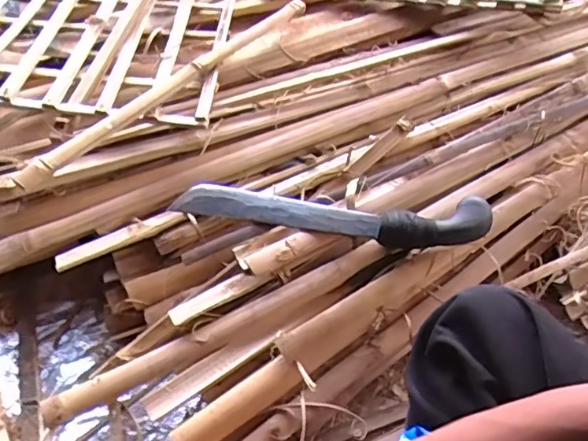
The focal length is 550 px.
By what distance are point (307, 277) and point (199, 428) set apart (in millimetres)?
201

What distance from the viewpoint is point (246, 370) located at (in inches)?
24.96

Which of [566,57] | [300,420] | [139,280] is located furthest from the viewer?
[566,57]

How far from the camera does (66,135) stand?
73.0 cm

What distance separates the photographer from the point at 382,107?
0.78 m

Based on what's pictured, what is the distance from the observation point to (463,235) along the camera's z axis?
63.6cm

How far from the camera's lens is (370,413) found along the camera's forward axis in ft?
2.06

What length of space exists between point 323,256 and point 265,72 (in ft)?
1.03

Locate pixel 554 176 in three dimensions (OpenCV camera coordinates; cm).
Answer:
(34.9, -5.8, 71.1)

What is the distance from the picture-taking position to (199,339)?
62.3 centimetres

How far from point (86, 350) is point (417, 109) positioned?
0.55m

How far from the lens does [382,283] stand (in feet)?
2.13

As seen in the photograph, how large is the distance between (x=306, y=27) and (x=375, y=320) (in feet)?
1.59

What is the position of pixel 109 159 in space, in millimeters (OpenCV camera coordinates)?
(-239, -79, 731)

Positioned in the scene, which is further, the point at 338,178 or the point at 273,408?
the point at 338,178

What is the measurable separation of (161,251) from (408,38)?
50.5cm

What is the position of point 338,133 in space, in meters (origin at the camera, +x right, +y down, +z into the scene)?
(0.063, -0.122, 0.767)

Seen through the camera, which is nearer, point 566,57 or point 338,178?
point 338,178

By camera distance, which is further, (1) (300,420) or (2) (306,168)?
(2) (306,168)

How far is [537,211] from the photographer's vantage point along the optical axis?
2.299ft

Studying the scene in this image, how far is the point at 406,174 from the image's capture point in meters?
0.72

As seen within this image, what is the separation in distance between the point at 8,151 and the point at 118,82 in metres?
0.17

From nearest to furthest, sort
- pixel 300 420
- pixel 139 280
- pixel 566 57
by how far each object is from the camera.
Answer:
pixel 300 420 → pixel 139 280 → pixel 566 57
